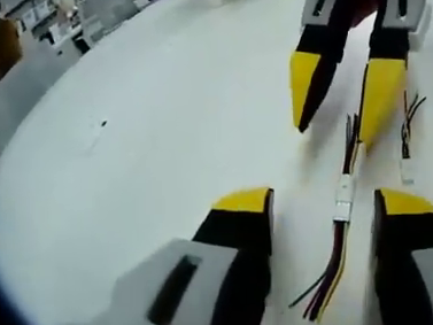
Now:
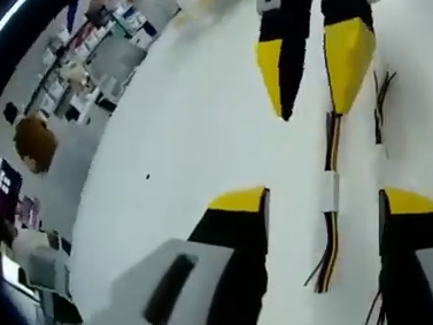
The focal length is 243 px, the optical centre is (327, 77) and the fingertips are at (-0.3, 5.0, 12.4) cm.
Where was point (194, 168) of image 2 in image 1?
[165, 134]
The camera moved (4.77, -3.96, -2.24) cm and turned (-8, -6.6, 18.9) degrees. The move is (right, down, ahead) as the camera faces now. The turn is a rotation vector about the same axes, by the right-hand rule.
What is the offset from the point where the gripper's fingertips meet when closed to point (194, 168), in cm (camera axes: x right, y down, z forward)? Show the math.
In image 1: (165, 134)
Lens distortion: too large to triangulate
Depth by eye ≈ 26.3 cm
Right of the camera ≈ -17.0 cm
Down from the camera ≈ 11.6 cm
Offset = (right, down, depth) - fingertips = (-17.0, 11.6, 26.3) - (-0.3, 5.0, 12.4) = (-16.7, 6.6, 13.9) cm
Between the fingers? no
